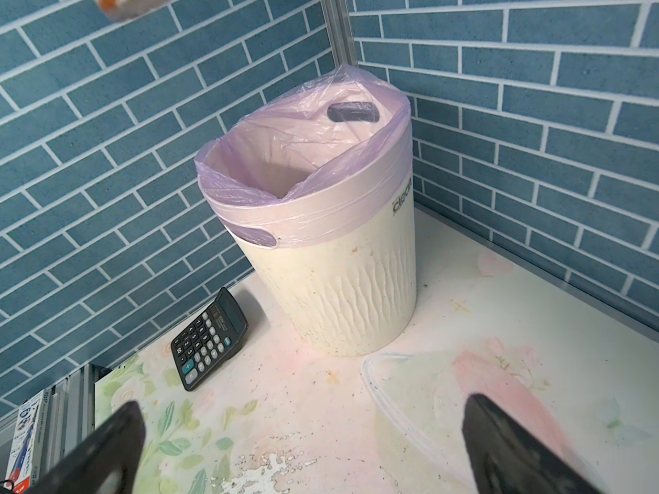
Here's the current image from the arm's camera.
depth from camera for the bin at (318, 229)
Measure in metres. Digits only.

0.317

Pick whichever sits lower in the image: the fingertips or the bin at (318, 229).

the fingertips

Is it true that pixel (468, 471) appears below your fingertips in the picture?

yes

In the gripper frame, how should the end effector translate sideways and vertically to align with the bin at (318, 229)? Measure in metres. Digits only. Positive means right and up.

[0.022, -0.055]

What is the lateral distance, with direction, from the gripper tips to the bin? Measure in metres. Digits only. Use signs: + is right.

0.022

